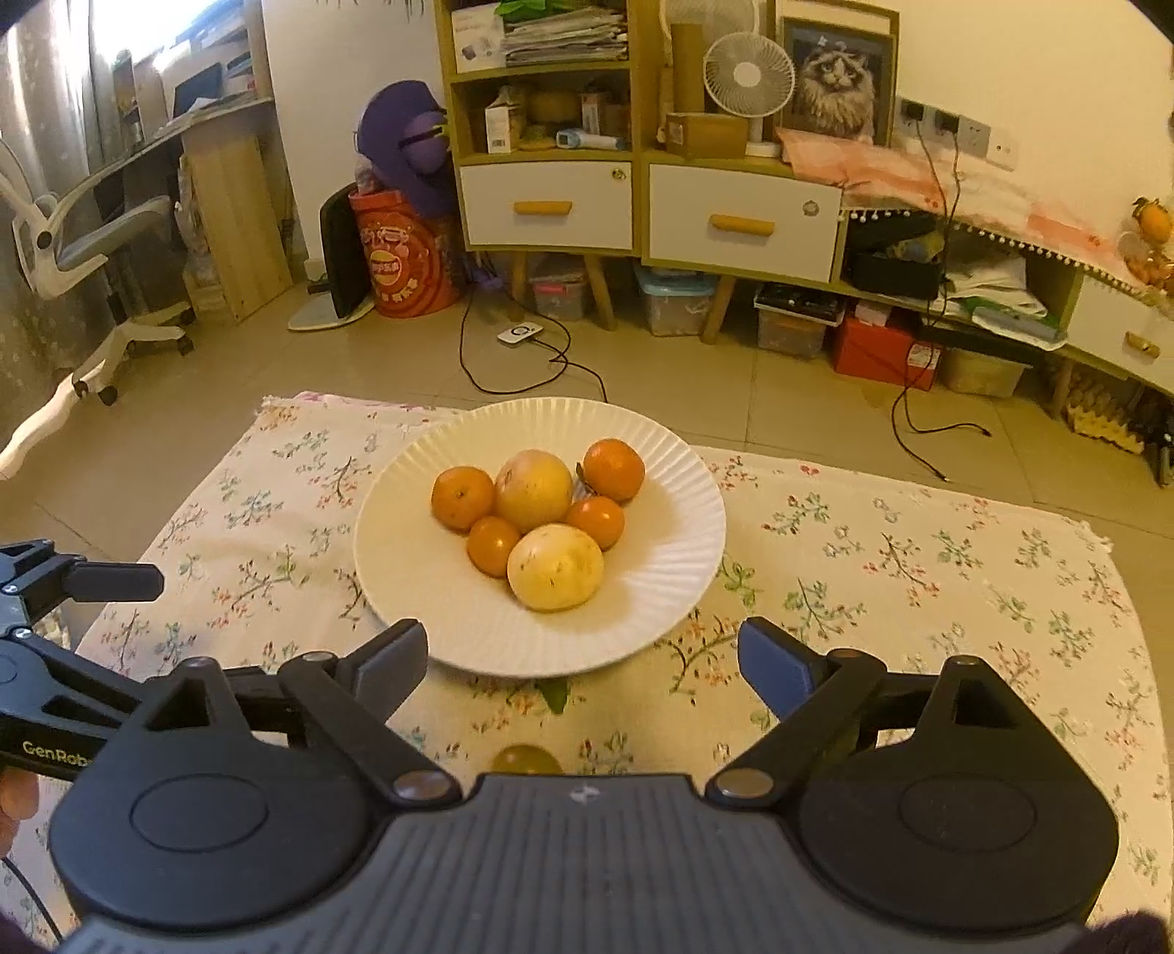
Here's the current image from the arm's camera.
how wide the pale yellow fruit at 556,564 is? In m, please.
0.049 m

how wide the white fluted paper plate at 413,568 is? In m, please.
0.204 m

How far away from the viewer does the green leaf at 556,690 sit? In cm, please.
26.8 cm

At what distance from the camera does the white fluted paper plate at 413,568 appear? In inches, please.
11.5 in

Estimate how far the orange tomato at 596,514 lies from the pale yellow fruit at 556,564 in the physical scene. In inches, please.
1.9 in

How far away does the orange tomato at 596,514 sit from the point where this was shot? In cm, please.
30.4 cm

